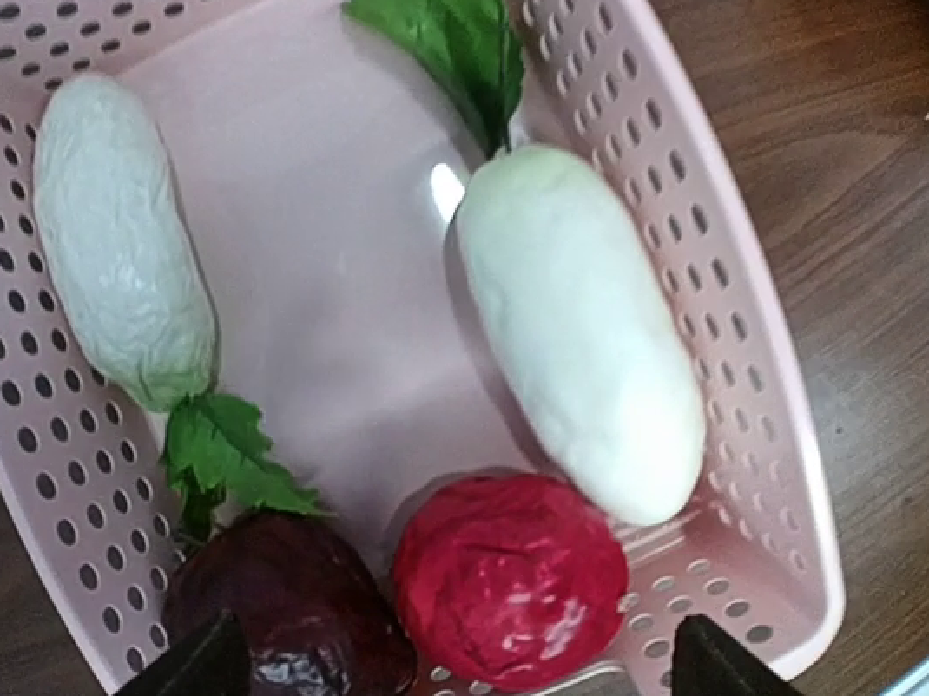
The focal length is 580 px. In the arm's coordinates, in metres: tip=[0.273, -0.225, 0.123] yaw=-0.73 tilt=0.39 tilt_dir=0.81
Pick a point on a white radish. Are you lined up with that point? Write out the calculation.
White radish: at (579, 349)
Spot straight below the gripper: (457, 536)
Offset right in the image ≈ 0.033 m
Offset up in the image ≈ 0.051 m
Image right, in the arm's axes = (cos(yaw), sin(yaw)) = (cos(-0.73), sin(-0.73)) = (0.745, -0.667)
Image up, in the arm's axes = (-sin(yaw), cos(yaw)) = (0.667, 0.745)
Move = offset right × image right + offset up × image up = 0.033 × (0.745, -0.667) + 0.051 × (0.667, 0.745) = (0.059, 0.016) m
Target = tip + move = (0.273, -0.225) + (0.059, 0.016) = (0.332, -0.209) m
Length of the move = √(0.059² + 0.016²) = 0.061 m
Lined up (within 0.02 m)? 0.061 ≥ 0.02, so no
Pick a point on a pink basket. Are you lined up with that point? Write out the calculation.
Pink basket: at (730, 288)
Spot straight below the gripper: (457, 536)
Offset right in the image ≈ 0.069 m
Offset up in the image ≈ 0.067 m
Image right, in the arm's axes = (cos(yaw), sin(yaw)) = (cos(-0.73), sin(-0.73)) = (0.745, -0.667)
Image up, in the arm's axes = (-sin(yaw), cos(yaw)) = (0.667, 0.745)
Move = offset right × image right + offset up × image up = 0.069 × (0.745, -0.667) + 0.067 × (0.667, 0.745) = (0.096, 0.004) m
Target = tip + move = (0.273, -0.225) + (0.096, 0.004) = (0.369, -0.221) m
Length of the move = √(0.096² + 0.004²) = 0.096 m
Lined up (within 0.02 m)? 0.096 ≥ 0.02, so no
